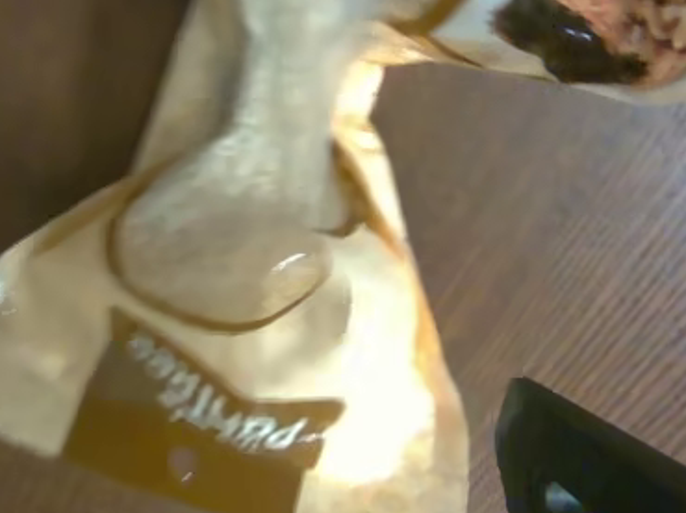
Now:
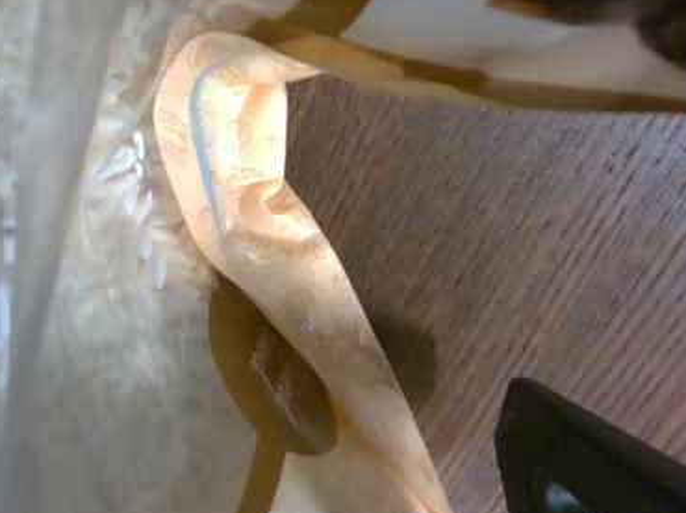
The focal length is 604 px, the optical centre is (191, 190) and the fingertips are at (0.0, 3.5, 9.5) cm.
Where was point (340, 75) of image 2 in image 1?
[433, 60]
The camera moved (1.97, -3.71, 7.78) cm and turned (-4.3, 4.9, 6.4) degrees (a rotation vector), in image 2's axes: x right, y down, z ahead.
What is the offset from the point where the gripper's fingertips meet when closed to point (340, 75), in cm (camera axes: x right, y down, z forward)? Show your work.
Match in image 1: (433, 60)
Lens distortion: small
Corrected for the turn = (433, 60) rotated by (4.3, -4.9, -6.4) degrees = (361, -7)
Disparity in y = -7 - 75 = -82 px
Pixels from centre = -7 - 190 = -197 px
Depth = (focal length * move down - pixels from centre * move ahead) / disparity = (604 * (-3.71) - (-197) * 7.78) / (-82) = (-2240.84 - (-1532.66)) / (-82) = -708.18 / (-82) = 8.6 cm
Right of the camera = (x - centre x) * depth / focal length = (340 - 191) * 8.6 / 604 = 2.1 cm
Down from the camera = (y - centre y) * depth / focal length = (75 - 190) * 8.6 / 604 = -1.6 cm
From the fingertips = (right, down, depth) - fingertips = (2.1, -1.6, 8.6) - (0.0, 3.5, 9.5) = (2.1, -5.1, -0.9) cm
Between the fingers? no
